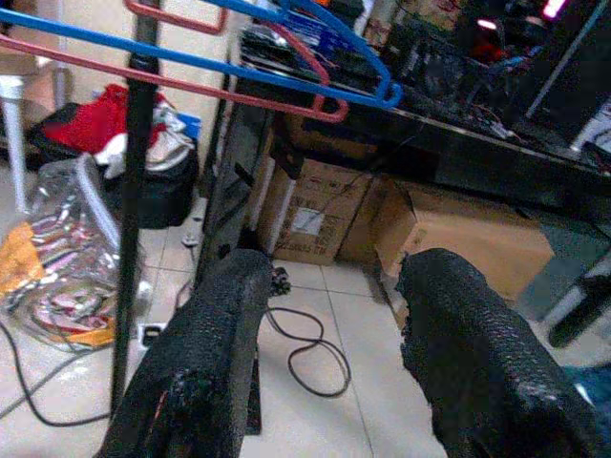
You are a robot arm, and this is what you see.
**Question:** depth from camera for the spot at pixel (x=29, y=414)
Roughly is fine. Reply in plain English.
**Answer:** The camera sees the spot at pixel (x=29, y=414) at a depth of 78 centimeters.

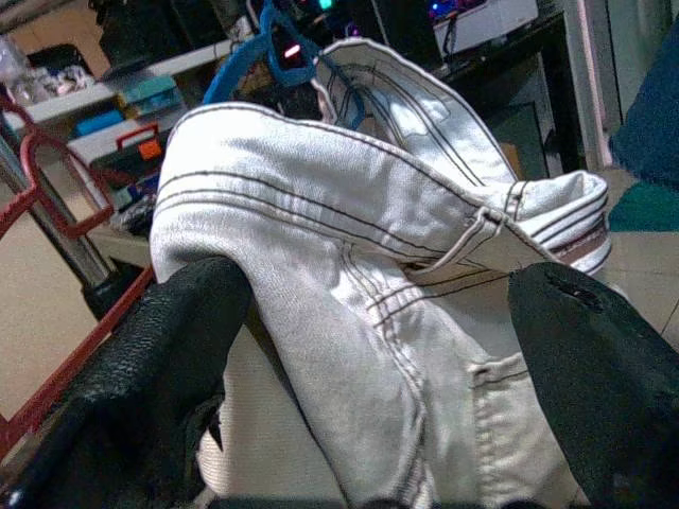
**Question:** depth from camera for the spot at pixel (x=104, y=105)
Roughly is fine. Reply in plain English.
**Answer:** The camera sees the spot at pixel (x=104, y=105) at a depth of 102 centimeters.

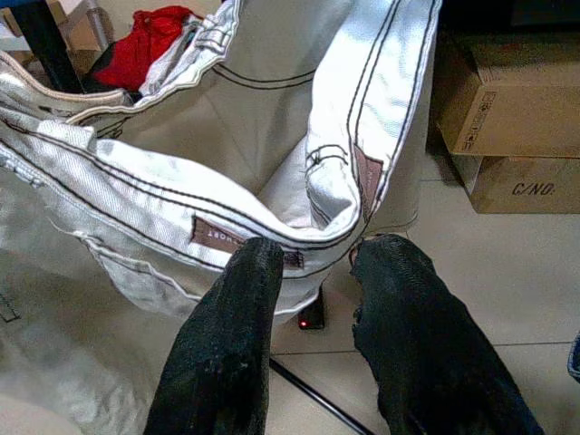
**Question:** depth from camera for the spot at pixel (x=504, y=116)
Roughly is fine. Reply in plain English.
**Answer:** The camera sees the spot at pixel (x=504, y=116) at a depth of 84 centimeters.

